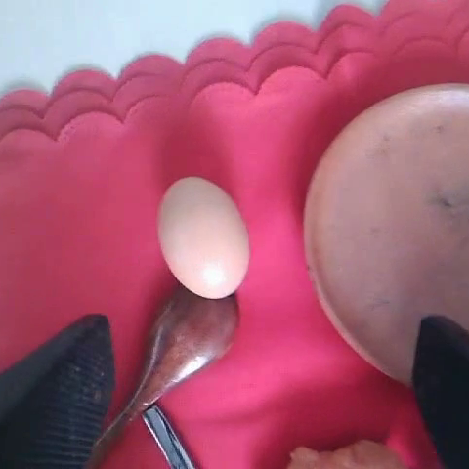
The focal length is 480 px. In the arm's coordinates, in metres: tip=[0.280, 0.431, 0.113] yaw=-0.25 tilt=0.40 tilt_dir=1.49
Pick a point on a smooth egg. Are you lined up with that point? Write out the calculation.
Smooth egg: pixel (203, 237)
Going straight down, the gripper lands at: (277, 290)
Offset right in the image: about -0.032 m
Offset up in the image: about 0.026 m
Image right, in the arm's axes = (cos(yaw), sin(yaw)) = (cos(-0.25), sin(-0.25)) = (0.969, -0.247)
Image up, in the arm's axes = (-sin(yaw), cos(yaw)) = (0.247, 0.969)
Move = offset right * image right + offset up * image up = -0.032 * (0.969, -0.247) + 0.026 * (0.247, 0.969) = (-0.025, 0.033) m
Target = tip + move = (0.280, 0.431) + (-0.025, 0.033) = (0.255, 0.464) m
Distance to move = sqrt((-0.025)^2 + 0.033^2) = 0.041 m
Lined up (within 0.02 m)? 0.041 >= 0.02, so no
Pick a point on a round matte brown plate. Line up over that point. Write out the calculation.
Round matte brown plate: pixel (450, 225)
Going straight down, the gripper lands at: (277, 290)
Offset right in the image: about 0.086 m
Offset up in the image: about 0.035 m
Image right, in the arm's axes = (cos(yaw), sin(yaw)) = (cos(-0.25), sin(-0.25)) = (0.969, -0.247)
Image up, in the arm's axes = (-sin(yaw), cos(yaw)) = (0.247, 0.969)
Move = offset right * image right + offset up * image up = 0.086 * (0.969, -0.247) + 0.035 * (0.247, 0.969) = (0.092, 0.013) m
Target = tip + move = (0.280, 0.431) + (0.092, 0.013) = (0.372, 0.444) m
Distance to move = sqrt(0.092^2 + 0.013^2) = 0.093 m
Lined up to begin with (within 0.02 m)? 0.093 >= 0.02, so no
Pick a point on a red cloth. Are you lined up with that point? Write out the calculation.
Red cloth: pixel (70, 225)
Going straight down, the gripper lands at: (277, 290)
Offset right in the image: about -0.109 m
Offset up in the image: about 0.031 m
Image right, in the arm's axes = (cos(yaw), sin(yaw)) = (cos(-0.25), sin(-0.25)) = (0.969, -0.247)
Image up, in the arm's axes = (-sin(yaw), cos(yaw)) = (0.247, 0.969)
Move = offset right * image right + offset up * image up = -0.109 * (0.969, -0.247) + 0.031 * (0.247, 0.969) = (-0.098, 0.057) m
Target = tip + move = (0.280, 0.431) + (-0.098, 0.057) = (0.182, 0.488) m
Distance to move = sqrt((-0.098)^2 + 0.057^2) = 0.113 m
Lined up (within 0.02 m)? 0.113 >= 0.02, so no
